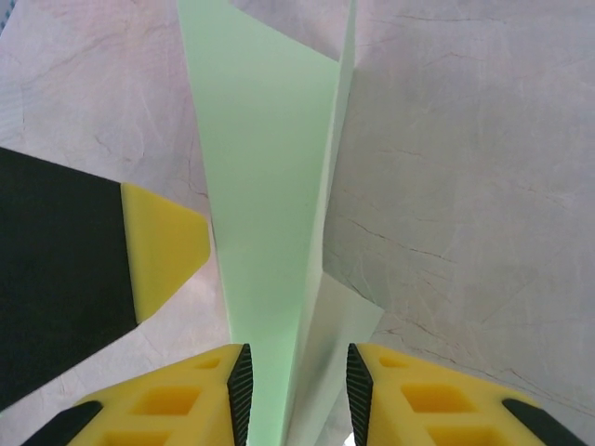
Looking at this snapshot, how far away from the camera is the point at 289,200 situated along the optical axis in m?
0.168

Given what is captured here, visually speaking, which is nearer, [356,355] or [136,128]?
[356,355]

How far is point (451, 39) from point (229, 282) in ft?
0.463

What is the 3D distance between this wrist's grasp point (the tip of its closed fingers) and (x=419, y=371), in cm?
3.2

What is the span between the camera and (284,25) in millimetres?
186

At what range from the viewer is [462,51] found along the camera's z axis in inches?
5.51

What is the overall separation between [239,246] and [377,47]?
0.358 ft

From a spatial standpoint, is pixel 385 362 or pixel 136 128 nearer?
pixel 385 362

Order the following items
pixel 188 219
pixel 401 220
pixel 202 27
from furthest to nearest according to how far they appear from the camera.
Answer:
pixel 202 27, pixel 401 220, pixel 188 219

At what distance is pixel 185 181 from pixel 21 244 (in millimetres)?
127

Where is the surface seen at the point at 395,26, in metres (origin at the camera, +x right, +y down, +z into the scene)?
(0.044, -0.085, 0.155)

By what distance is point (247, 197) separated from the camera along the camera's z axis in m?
0.179

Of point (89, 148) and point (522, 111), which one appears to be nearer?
point (522, 111)

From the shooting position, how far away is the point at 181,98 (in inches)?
8.43

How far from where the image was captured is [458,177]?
0.133 m

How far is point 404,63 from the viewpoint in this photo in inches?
5.93

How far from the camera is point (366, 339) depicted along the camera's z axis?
0.139m

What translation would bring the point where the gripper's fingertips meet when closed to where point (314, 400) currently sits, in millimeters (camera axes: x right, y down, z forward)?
(7, 35, 52)

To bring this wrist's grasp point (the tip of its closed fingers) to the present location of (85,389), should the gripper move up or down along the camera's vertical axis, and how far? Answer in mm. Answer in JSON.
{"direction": "down", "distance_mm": 62}

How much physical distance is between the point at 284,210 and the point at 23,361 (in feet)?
0.364

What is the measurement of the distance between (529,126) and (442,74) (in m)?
0.038

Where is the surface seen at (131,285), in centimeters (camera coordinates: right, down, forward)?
(-4.0, 1.5, 9.0)

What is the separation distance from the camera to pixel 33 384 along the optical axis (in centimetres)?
7.9

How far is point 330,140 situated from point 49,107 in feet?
0.833

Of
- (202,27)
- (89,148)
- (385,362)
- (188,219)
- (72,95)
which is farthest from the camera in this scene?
(72,95)

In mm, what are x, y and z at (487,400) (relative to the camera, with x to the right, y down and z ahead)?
(33, 30, 61)

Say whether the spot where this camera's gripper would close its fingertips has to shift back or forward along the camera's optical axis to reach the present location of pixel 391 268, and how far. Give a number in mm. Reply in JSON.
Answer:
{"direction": "forward", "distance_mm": 46}
